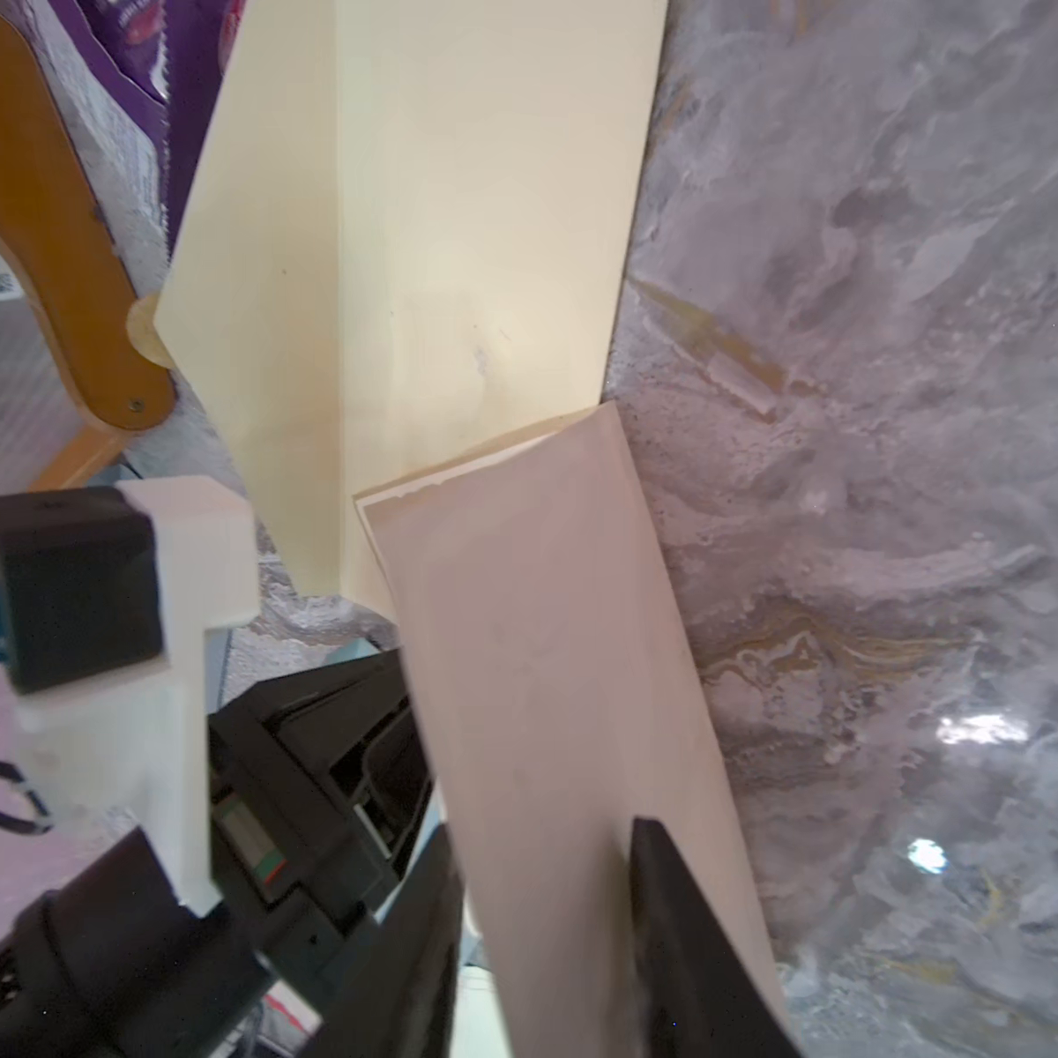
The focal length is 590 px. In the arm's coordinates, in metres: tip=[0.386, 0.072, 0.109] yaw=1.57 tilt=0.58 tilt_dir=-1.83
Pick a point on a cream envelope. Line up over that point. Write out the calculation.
Cream envelope: pixel (473, 228)
Going straight down, the gripper lands at: (600, 781)
Gap right in the picture ≈ -0.084 m
Gap up in the picture ≈ 0.099 m
Picture right, in the arm's axes = (cos(yaw), sin(yaw)) = (cos(1.57), sin(1.57)) = (0.001, 1.000)
Picture up, in the arm's axes = (-sin(yaw), cos(yaw)) = (-1.000, 0.001)
Move = gap right · picture right + gap up · picture up = -0.084 · (0.001, 1.000) + 0.099 · (-1.000, 0.001) = (-0.099, -0.084) m
Target = tip + move = (0.386, 0.072) + (-0.099, -0.084) = (0.287, -0.012) m
Length of the move = √((-0.099)² + (-0.084)²) = 0.130 m
Already lined up (within 0.02 m)? 0.130 ≥ 0.02, so no
